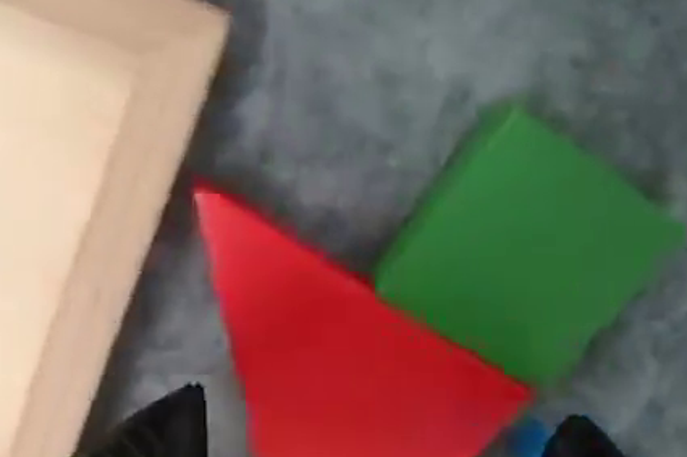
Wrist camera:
Question: Suppose the green square gets carried past the red triangle to its far side. Would it go left or right across the image?
Answer: Left

Question: Starting at the red triangle in the picture, which direction, left or right, leads horizontally to the green square?
Answer: Right

